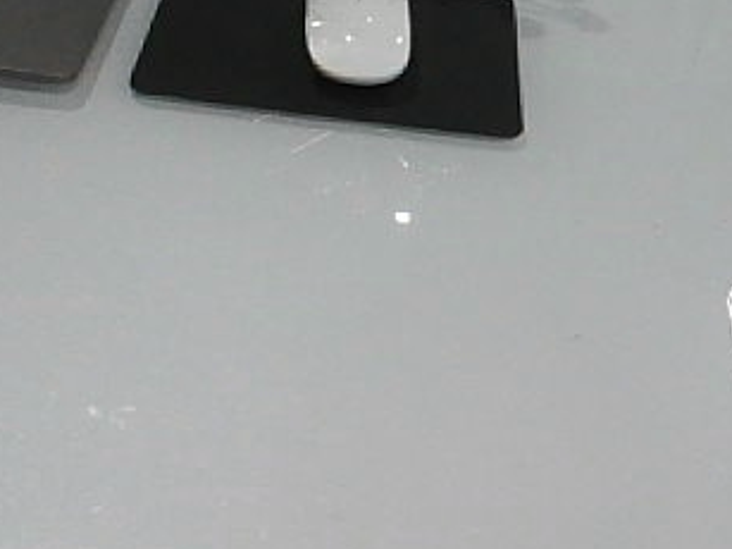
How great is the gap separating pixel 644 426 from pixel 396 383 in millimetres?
103

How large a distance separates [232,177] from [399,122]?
0.333 feet

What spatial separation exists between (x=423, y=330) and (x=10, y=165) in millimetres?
214

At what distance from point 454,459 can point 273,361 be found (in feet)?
0.284

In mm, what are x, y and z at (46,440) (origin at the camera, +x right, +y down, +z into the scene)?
(-119, 62, 437)

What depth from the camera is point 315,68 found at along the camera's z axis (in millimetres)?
657

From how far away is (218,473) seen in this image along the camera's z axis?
432 millimetres

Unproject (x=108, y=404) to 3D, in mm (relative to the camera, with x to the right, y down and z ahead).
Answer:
(-99, 50, 454)

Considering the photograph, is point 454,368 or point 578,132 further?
point 578,132

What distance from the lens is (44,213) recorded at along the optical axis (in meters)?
0.539

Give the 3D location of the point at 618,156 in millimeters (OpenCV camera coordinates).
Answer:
(134, -62, 625)

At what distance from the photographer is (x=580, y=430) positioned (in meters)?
0.467

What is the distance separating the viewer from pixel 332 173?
0.587 m

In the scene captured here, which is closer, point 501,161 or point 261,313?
point 261,313

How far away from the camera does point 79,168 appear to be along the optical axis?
0.567m

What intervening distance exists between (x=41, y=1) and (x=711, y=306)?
0.395m

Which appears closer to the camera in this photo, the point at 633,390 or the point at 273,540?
the point at 273,540

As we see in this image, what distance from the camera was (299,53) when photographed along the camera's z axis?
66.7 centimetres

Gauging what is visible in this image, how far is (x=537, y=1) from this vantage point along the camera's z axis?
748 millimetres

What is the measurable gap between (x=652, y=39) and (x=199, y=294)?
1.188 ft

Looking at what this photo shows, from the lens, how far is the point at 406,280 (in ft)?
1.734

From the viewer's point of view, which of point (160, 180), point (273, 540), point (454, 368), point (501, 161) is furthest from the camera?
point (501, 161)

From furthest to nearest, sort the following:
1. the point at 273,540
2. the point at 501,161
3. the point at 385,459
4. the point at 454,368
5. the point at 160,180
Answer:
the point at 501,161
the point at 160,180
the point at 454,368
the point at 385,459
the point at 273,540
